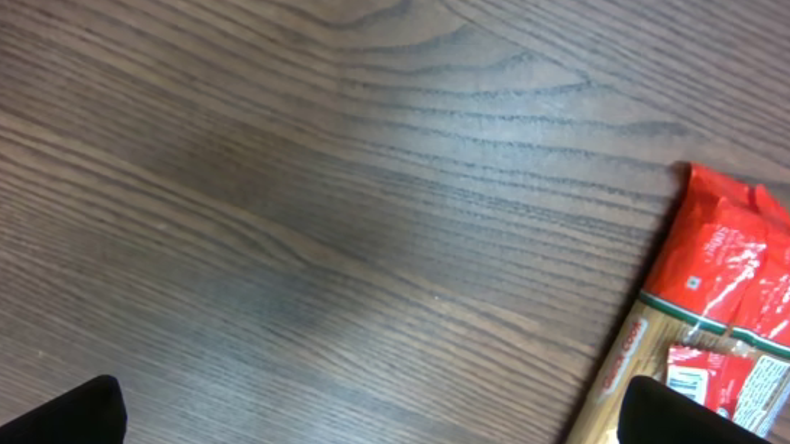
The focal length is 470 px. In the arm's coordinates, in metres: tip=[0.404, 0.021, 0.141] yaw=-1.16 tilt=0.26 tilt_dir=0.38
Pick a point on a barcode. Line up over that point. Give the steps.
Barcode: at (686, 381)
Where the gripper would land: (361, 246)
Error right in the image ~ 0.150 m
Error up in the image ~ -0.053 m
Image right, in the arm's axes = (cos(yaw), sin(yaw)) = (cos(-1.16), sin(-1.16)) = (0.399, -0.917)
Image up, in the arm's axes = (-sin(yaw), cos(yaw)) = (0.917, 0.399)
Move = error right * image right + error up * image up = 0.150 * (0.399, -0.917) + (-0.053) * (0.917, 0.399) = (0.011, -0.159) m
Goal = tip + move = (0.404, 0.021) + (0.011, -0.159) = (0.415, -0.138) m
Length of the move = sqrt(0.011**2 + (-0.159)**2) = 0.159 m
Lined up before the move (within 0.02 m)? 0.159 >= 0.02, so no
